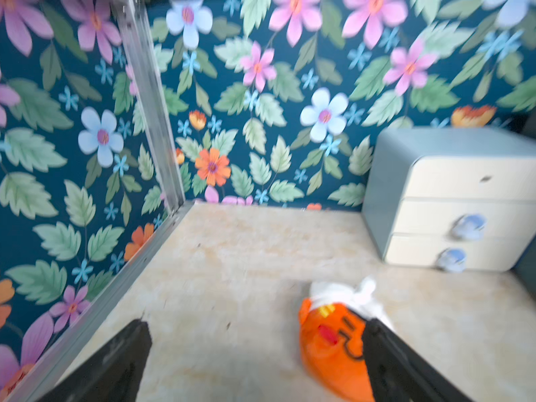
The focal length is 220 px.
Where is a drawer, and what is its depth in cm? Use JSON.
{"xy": [525, 179], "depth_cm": 25.9}
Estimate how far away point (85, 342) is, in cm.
29.1
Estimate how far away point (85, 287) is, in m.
0.356
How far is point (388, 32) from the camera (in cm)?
34.8
